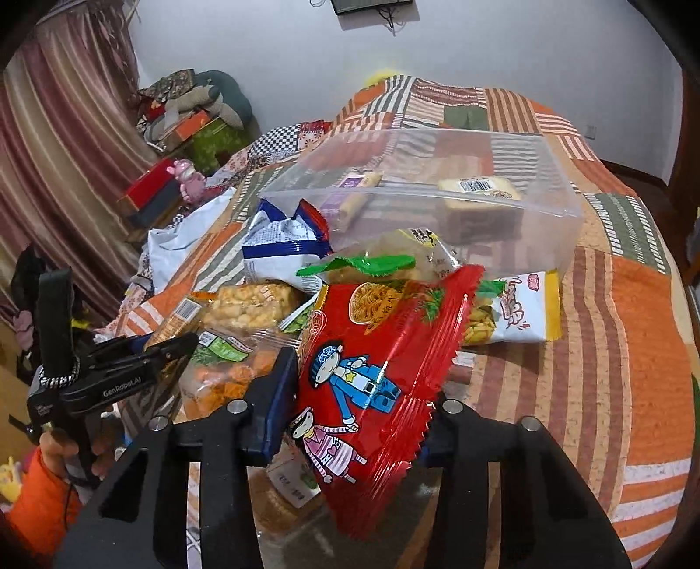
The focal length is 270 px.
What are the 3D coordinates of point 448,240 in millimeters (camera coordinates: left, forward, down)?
(-75, 178, -36)

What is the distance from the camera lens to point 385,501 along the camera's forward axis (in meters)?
0.06

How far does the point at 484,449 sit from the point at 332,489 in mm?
48

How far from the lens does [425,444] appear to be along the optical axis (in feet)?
0.22

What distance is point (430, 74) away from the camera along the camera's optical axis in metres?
1.04

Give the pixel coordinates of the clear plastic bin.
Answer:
(565, 227)

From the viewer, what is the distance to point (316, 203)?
0.669 feet

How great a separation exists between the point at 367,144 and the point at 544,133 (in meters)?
0.43

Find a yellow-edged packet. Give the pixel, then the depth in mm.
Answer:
[516,314], 129 mm

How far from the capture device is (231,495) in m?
0.04

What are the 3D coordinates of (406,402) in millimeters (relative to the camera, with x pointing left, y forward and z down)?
(-19, 74, 33)

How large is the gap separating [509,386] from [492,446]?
0.09 metres

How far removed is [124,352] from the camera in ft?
0.64

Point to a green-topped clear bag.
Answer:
[394,258]

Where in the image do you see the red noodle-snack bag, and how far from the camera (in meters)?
[376,372], 0.083 meters

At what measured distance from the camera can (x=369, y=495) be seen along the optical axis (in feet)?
0.21

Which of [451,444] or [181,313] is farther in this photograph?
[181,313]

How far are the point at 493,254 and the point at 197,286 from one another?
29.3cm

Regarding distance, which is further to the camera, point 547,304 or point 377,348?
point 547,304

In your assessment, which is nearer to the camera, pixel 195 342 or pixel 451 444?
pixel 451 444

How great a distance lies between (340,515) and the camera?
0.208 ft
